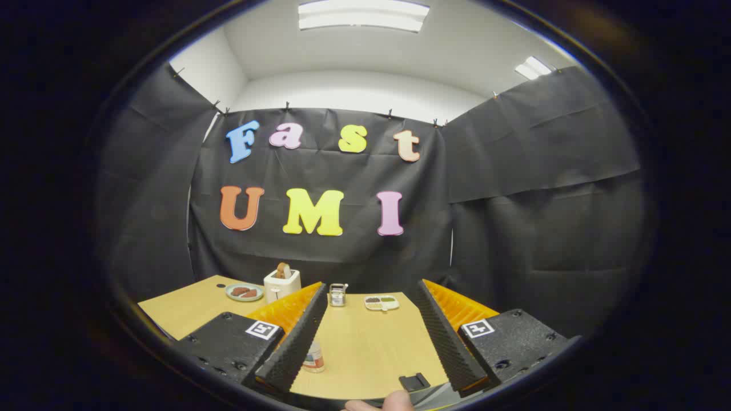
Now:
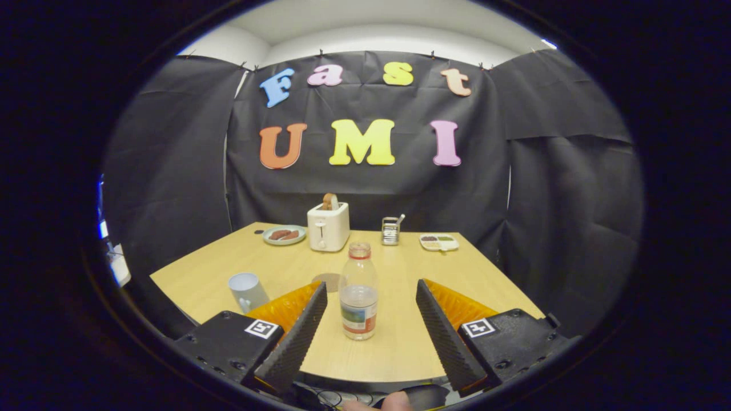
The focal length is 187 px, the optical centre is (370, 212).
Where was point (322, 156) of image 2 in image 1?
[277, 224]
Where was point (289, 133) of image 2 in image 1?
[248, 196]
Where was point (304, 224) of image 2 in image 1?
[261, 285]
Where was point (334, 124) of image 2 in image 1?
[289, 193]
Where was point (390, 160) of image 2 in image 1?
[338, 231]
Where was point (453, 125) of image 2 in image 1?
[398, 196]
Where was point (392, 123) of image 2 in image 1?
[341, 194]
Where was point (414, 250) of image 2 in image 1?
[359, 310]
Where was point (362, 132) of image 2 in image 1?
[314, 203]
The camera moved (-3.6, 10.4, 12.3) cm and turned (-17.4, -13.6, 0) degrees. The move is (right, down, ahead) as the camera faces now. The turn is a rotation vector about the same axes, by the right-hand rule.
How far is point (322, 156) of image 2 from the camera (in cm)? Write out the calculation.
Same point in image 1: (277, 224)
Lens distortion: too large to triangulate
Depth by eye ≈ 97.6 cm
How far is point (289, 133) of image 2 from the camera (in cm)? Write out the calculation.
Same point in image 1: (248, 196)
Lens distortion: too large to triangulate
Depth by eye ≈ 98.2 cm
